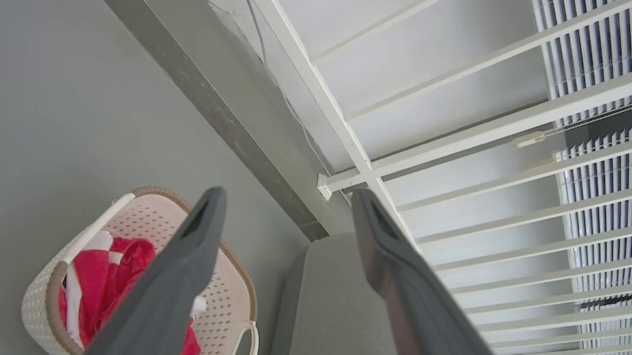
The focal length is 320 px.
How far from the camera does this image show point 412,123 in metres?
1.153

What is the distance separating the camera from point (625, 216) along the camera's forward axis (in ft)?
3.515

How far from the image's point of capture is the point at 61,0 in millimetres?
505

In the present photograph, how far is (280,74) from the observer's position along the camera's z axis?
1034mm

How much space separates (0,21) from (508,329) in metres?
1.884

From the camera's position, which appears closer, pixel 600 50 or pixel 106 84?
pixel 106 84

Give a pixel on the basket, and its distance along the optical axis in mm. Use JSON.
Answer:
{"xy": [229, 320], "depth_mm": 504}

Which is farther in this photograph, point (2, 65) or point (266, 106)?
point (266, 106)

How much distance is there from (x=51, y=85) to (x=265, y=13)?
0.470m

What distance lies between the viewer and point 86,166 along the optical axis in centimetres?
46.5

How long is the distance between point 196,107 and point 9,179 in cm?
43.1

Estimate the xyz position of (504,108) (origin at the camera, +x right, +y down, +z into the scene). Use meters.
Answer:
(0.604, -0.222, 1.083)

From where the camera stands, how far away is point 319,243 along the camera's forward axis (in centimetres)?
79.5

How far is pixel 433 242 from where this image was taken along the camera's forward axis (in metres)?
1.261

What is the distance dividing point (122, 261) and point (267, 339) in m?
0.416

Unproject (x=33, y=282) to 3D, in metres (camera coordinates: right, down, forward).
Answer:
(-0.333, 0.125, 0.328)

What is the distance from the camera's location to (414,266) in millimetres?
79

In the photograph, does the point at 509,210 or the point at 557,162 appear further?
the point at 509,210
